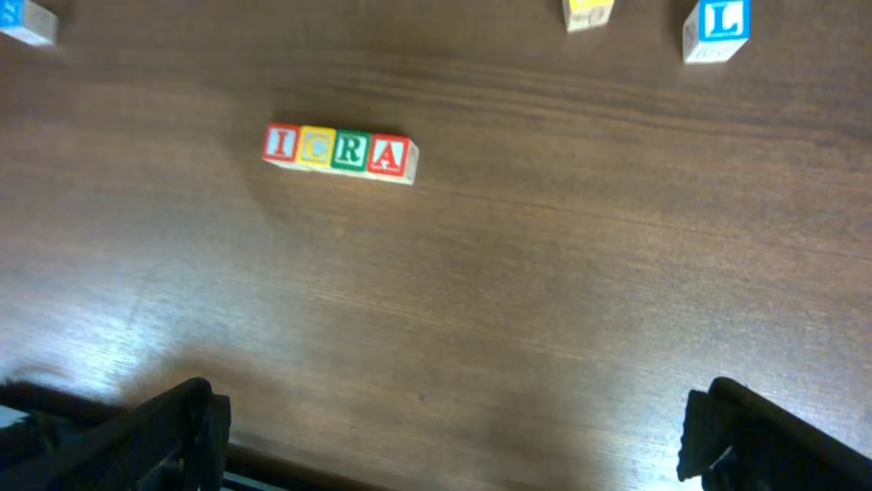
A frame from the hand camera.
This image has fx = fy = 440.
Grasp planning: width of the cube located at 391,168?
0.035 meters
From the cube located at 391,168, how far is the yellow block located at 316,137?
0.068 meters
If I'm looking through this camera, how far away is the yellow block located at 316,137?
0.350 meters
